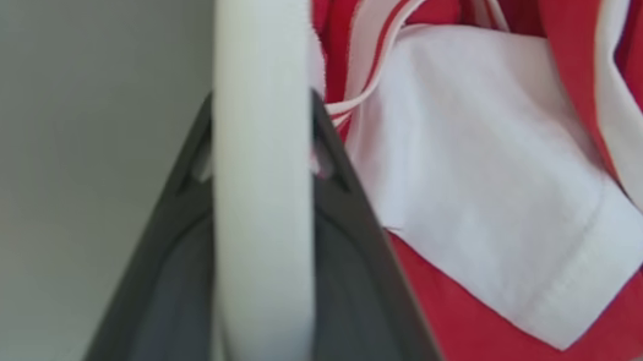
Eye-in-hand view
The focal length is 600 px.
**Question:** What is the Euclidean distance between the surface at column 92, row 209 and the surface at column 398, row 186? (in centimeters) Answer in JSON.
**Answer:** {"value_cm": 12.1}

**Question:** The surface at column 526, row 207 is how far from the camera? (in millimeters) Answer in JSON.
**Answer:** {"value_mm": 167}

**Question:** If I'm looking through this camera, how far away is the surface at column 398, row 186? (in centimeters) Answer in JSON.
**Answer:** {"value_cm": 17.0}

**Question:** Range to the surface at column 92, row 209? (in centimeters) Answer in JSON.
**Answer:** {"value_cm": 22.5}

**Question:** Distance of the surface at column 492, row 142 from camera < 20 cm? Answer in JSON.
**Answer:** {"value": true}

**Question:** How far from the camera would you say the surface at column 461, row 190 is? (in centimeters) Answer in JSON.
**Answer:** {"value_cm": 17.1}

